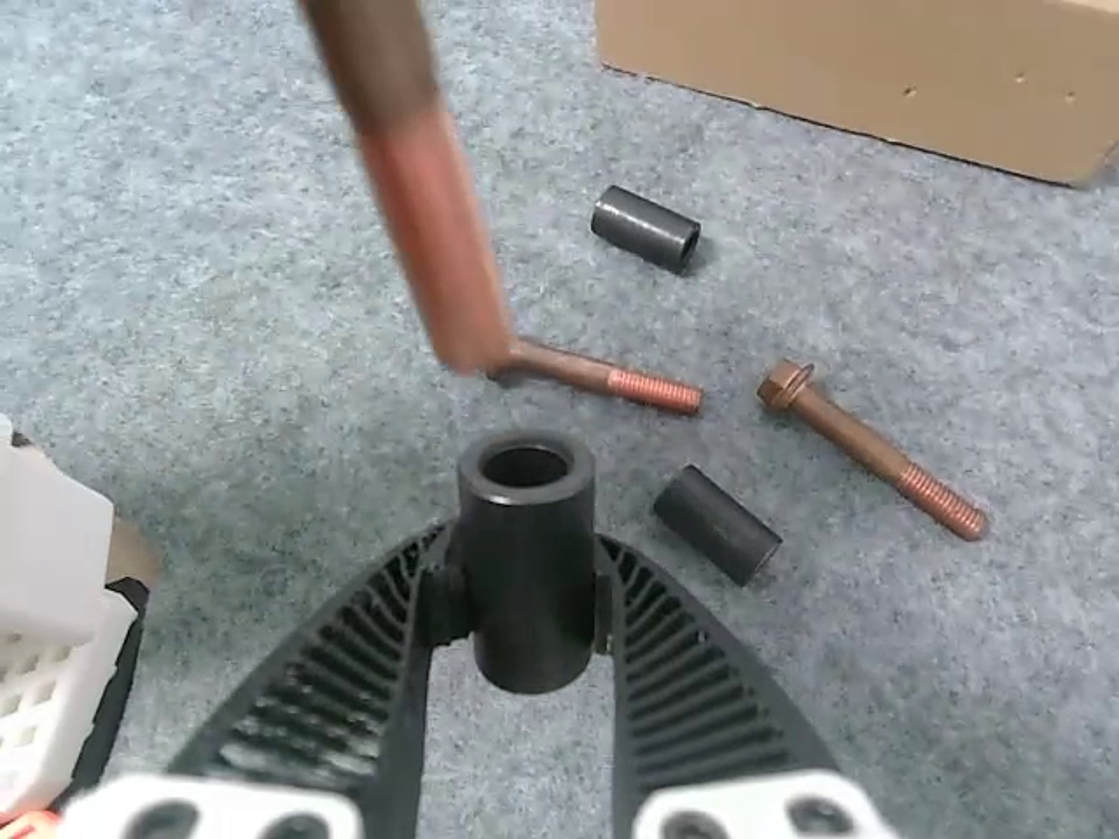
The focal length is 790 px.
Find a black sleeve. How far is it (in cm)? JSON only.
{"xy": [525, 542], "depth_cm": 10.9}
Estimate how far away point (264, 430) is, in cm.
25.6
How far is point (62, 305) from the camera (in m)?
0.279
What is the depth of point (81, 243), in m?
0.291
